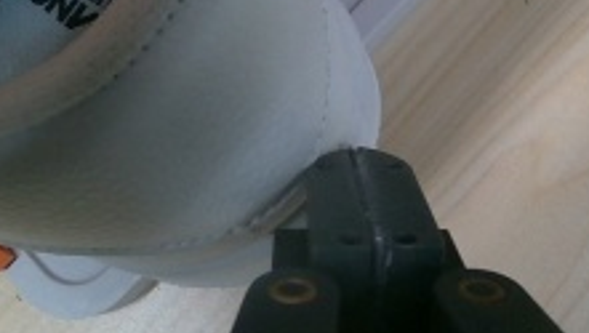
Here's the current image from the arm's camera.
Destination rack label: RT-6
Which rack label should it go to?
RT-6
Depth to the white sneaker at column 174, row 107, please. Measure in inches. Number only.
3.3
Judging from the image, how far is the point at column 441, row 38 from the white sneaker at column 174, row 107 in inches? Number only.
4.4
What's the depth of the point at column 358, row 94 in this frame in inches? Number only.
4.9
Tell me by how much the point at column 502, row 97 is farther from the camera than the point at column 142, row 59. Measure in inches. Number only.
3.6
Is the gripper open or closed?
The gripper looks closed, with its two dark fingers pressed together.
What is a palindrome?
A palindrome is a word or phrase that reads the same forwards and backwards.
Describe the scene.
A large white stitched item that looks like a shoe fills the upper left, with part of some dark lettering visible inside it. A dark gripper reaches in from the bottom, in front of a pale wood-grain surface. A small bit of orange shows at the left edge.
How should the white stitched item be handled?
Grip it gently to avoid scuffing.
